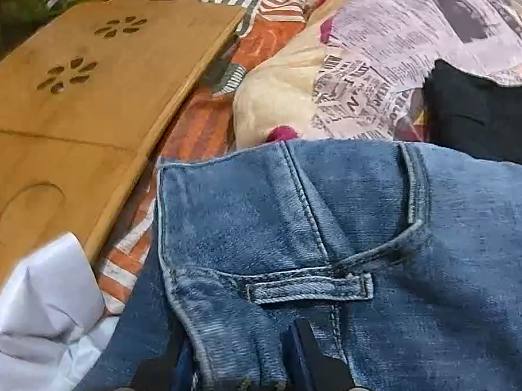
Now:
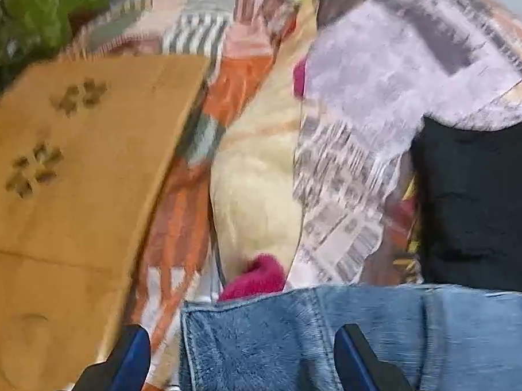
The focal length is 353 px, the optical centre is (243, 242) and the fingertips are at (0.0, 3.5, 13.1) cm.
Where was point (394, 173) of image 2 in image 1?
[406, 103]
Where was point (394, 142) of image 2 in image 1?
[407, 78]
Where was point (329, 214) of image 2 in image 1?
[343, 126]
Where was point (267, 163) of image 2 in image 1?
[289, 85]
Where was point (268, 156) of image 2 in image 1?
[291, 80]
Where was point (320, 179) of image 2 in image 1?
[337, 99]
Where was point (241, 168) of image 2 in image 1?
[264, 85]
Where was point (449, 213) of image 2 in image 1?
[456, 135]
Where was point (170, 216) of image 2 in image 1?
[191, 124]
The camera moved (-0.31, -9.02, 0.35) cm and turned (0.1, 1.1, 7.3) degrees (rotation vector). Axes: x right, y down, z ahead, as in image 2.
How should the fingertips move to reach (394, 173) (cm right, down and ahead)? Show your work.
Match in image 1: (406, 103)
Lens distortion: too large to triangulate
Depth by eye ≈ 29.6 cm
Right of the camera ≈ 13.8 cm
Down from the camera ≈ -6.3 cm
Offset = (right, down, depth) - fingertips = (13.8, -6.3, 29.6) - (0.0, 3.5, 13.1) = (13.8, -9.8, 16.5) cm
Would closing now pinch that exact spot? no
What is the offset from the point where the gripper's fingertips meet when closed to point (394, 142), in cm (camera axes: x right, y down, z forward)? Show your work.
Match in image 1: (407, 78)
Lens distortion: too large to triangulate
Depth by eye ≈ 30.4 cm
Right of the camera ≈ 14.4 cm
Down from the camera ≈ -9.5 cm
Offset = (right, down, depth) - fingertips = (14.4, -9.5, 30.4) - (0.0, 3.5, 13.1) = (14.4, -13.0, 17.3) cm
Would closing now pinch that exact spot? no
